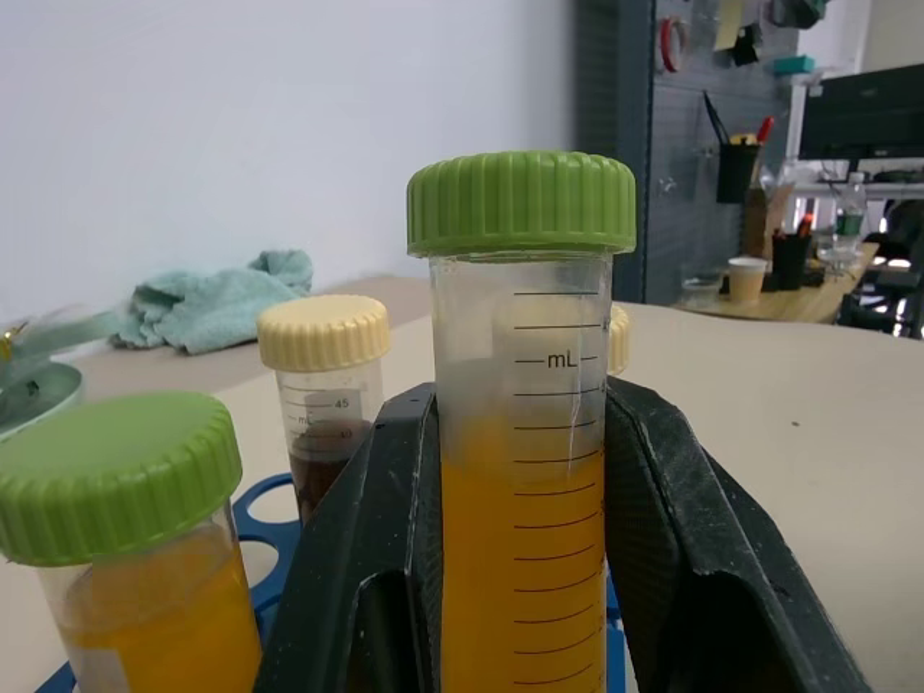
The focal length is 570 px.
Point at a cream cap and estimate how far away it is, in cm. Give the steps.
Location: (319, 332)
Endpoints: (258, 340), (387, 326)
Apparent span = sqrt((387 - 258)^2 + (340 - 326)^2) = 130 px
Real span: about 3.3 cm
Depth = focal length * real span / apparent span = 570 * 3.3 / 130 = 14.5 cm
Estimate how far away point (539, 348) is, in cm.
7.7
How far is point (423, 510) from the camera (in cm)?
7.0
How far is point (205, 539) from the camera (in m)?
0.094
